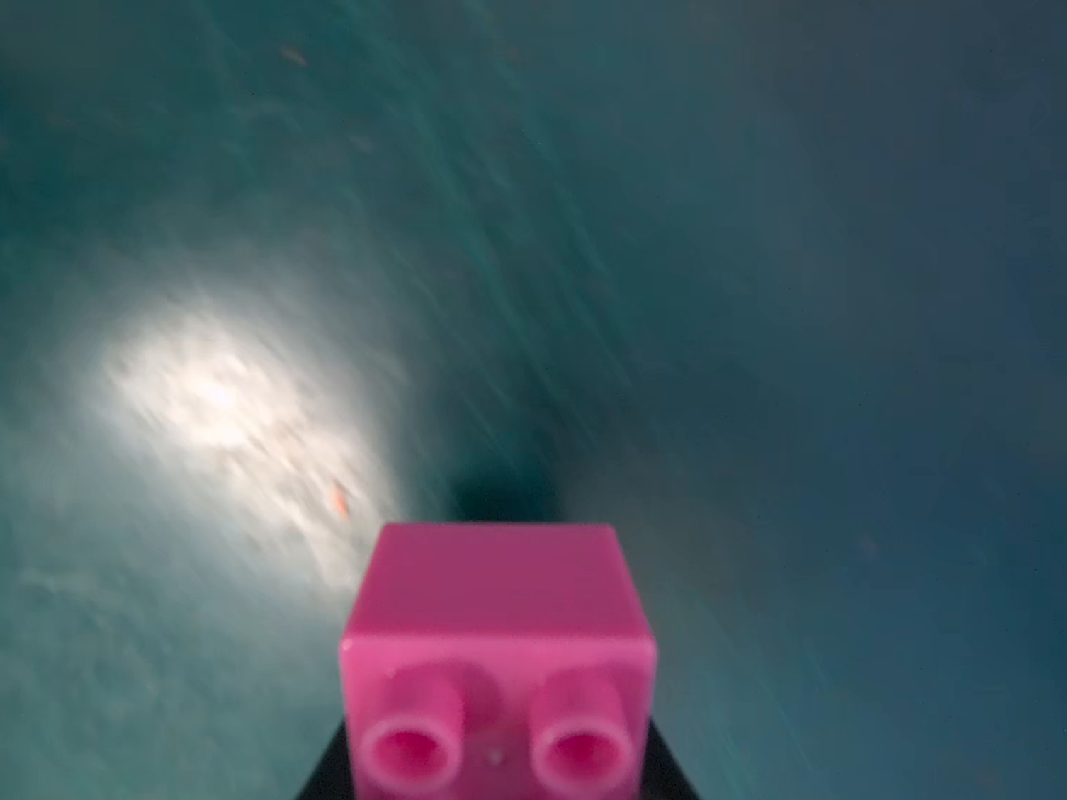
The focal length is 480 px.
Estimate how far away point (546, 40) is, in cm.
7.6
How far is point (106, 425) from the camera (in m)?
0.092
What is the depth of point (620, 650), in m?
0.061
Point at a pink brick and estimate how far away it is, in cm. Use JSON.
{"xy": [496, 656], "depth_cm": 6.0}
